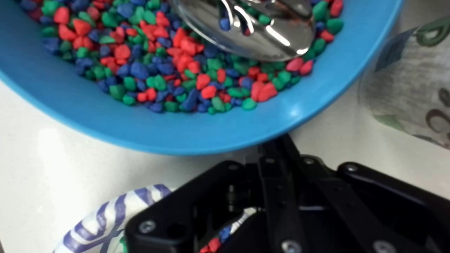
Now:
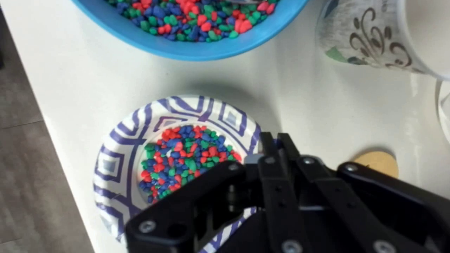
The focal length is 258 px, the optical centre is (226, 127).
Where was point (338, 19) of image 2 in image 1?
[403, 80]
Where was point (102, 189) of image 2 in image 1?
out of view
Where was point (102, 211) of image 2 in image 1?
out of view
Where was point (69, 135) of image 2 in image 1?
[20, 221]
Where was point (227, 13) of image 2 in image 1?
[241, 72]
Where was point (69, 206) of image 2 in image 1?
hidden
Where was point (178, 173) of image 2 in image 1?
out of view
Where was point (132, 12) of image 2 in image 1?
[98, 72]
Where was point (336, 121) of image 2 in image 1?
hidden
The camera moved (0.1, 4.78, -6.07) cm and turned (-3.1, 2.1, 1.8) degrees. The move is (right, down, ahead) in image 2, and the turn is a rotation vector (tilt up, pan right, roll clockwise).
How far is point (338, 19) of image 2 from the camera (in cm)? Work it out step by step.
Same point in image 1: (403, 80)
Lens distortion: small
Without the rotation = (403, 80) rotated by (3.1, -2.1, -1.8) degrees = (390, 61)
Shift in x = 390 - 338 = 52 px
Pixels from centre = 390 - 226 = 164 px
Depth = (focal length · move right - pixels from centre · move ahead) / shift = (258 · 0.1 - 164 · (-6.07)) / 52 = (25.8 - (-995.48)) / 52 = 1021.28 / 52 = 19.6 cm
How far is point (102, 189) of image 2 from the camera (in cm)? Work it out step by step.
Same point in image 1: out of view, so can't triangulate
Depth ≈ 20.2 cm
